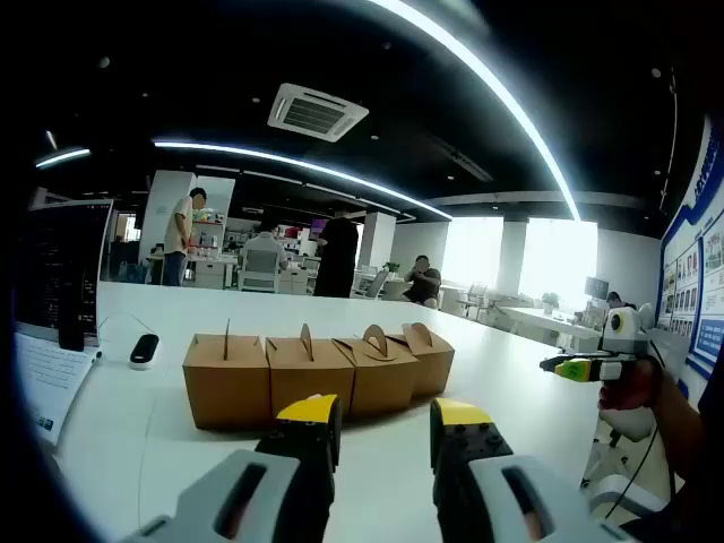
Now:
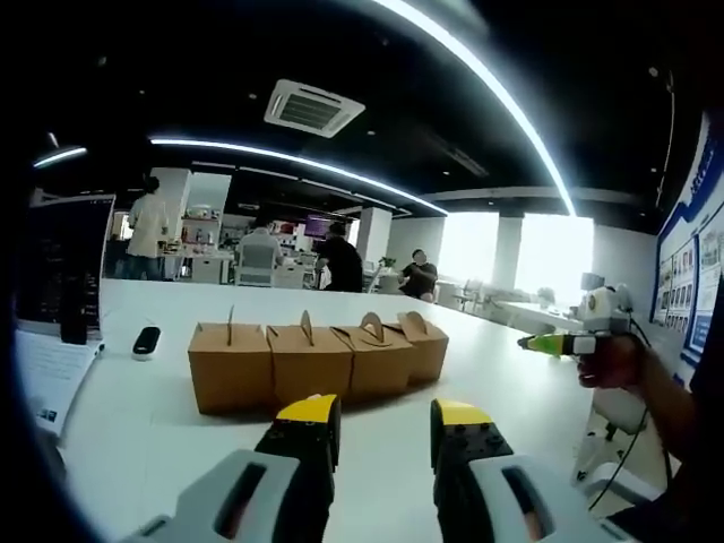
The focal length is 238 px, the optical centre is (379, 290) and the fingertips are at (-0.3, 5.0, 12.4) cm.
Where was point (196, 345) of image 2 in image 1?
[191, 359]
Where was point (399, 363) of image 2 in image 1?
[403, 378]
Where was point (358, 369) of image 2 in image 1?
[359, 385]
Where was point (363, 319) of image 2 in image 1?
[366, 331]
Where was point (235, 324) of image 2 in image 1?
[233, 336]
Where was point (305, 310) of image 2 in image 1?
[305, 323]
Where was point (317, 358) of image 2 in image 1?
[317, 374]
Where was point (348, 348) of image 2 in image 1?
[350, 364]
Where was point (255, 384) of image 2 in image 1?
[251, 400]
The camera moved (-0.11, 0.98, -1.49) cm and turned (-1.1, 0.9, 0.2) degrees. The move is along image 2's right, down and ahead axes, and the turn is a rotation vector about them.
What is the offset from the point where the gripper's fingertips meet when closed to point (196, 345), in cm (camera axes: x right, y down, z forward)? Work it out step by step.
In image 1: (191, 359)
Lens distortion: too large to triangulate
Depth by eye ≈ 19.3 cm
Right of the camera ≈ -19.5 cm
Down from the camera ≈ 5.8 cm
From the fingertips = (right, down, depth) - fingertips = (-19.5, 5.8, 19.3) - (-0.3, 5.0, 12.4) = (-19.2, 0.8, 6.9) cm
Between the fingers? no
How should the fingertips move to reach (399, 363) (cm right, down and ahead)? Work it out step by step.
In image 1: (403, 378)
Lens distortion: too large to triangulate
Depth by eye ≈ 32.9 cm
Right of the camera ≈ 3.0 cm
Down from the camera ≈ 10.5 cm
From the fingertips = (right, down, depth) - fingertips = (3.0, 10.5, 32.9) - (-0.3, 5.0, 12.4) = (3.3, 5.5, 20.5) cm
Between the fingers? no
